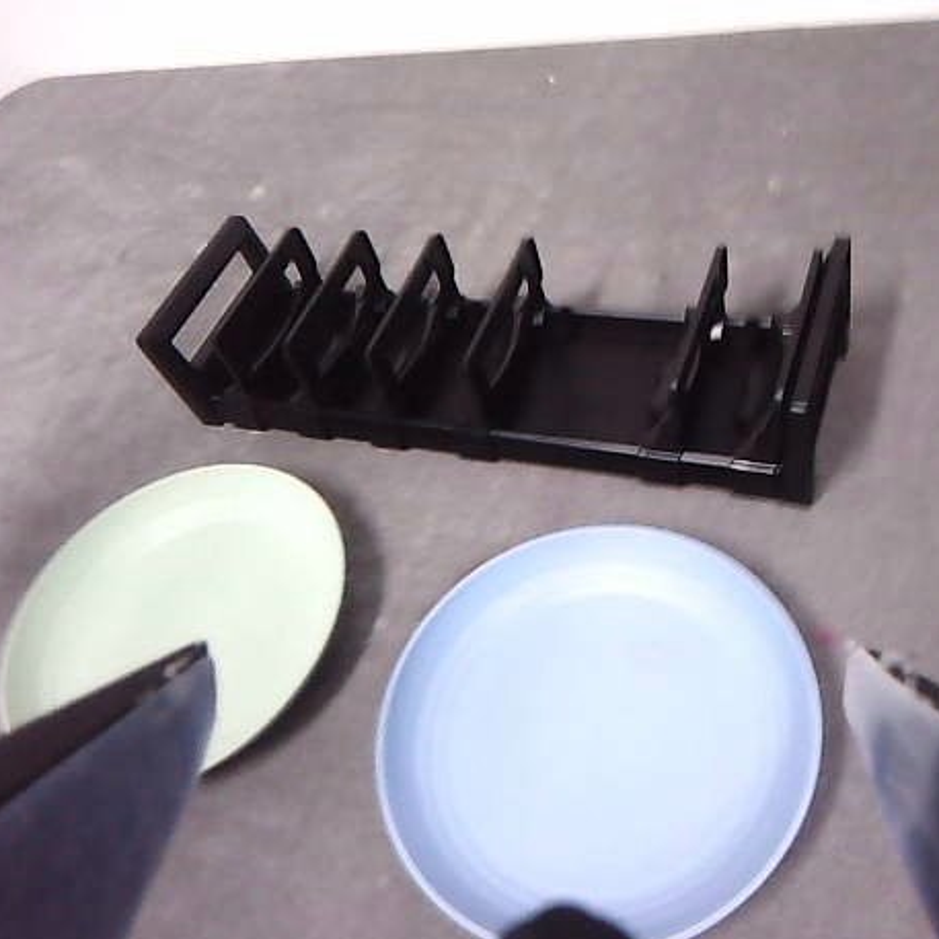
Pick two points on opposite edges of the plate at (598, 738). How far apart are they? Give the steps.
True size ≈ 19.9 cm
Edge pixels: (381, 719), (819, 753)
Size in pixels = √((819 - 381)² + (753 - 719)²) = 439 px
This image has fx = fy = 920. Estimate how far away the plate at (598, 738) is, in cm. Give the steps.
Distance from the camera = focal length × true size / size in pixels = 920 × 19.9 / 439 = 41.7 cm
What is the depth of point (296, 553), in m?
0.527
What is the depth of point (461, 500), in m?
0.531
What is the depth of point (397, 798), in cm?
42.4
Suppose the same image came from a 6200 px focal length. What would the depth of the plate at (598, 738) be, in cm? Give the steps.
Distance from the camera = focal length × true size / size in pixels = 6200 × 19.9 / 439 = 281.0 cm
